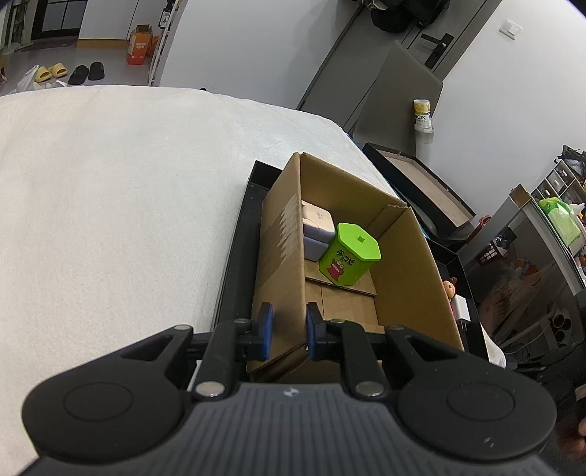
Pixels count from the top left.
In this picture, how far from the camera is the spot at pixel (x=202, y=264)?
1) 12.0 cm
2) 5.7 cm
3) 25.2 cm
3
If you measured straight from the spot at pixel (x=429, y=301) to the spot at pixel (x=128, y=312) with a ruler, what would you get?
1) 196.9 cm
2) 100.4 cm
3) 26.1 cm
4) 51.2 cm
3
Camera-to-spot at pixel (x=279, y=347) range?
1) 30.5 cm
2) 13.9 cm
2
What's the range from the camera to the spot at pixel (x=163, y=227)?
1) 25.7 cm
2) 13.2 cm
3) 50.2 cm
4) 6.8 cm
1
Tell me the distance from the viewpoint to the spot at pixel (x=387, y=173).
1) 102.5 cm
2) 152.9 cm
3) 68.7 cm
3
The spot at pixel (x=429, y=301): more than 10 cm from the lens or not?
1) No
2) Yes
2
